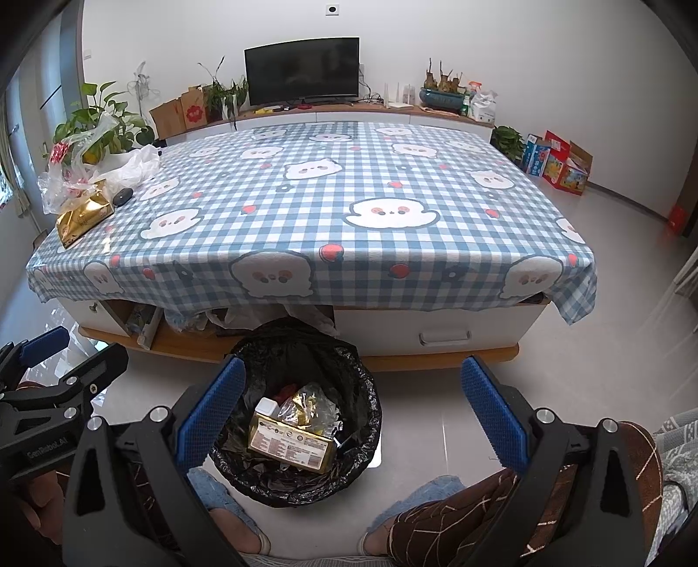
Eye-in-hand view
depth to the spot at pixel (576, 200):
1.539 m.
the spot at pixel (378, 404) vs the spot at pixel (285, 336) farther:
The spot at pixel (285, 336).
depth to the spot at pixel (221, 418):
0.081 m.
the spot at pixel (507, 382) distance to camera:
0.640 m.
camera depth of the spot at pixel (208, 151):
0.569 m.
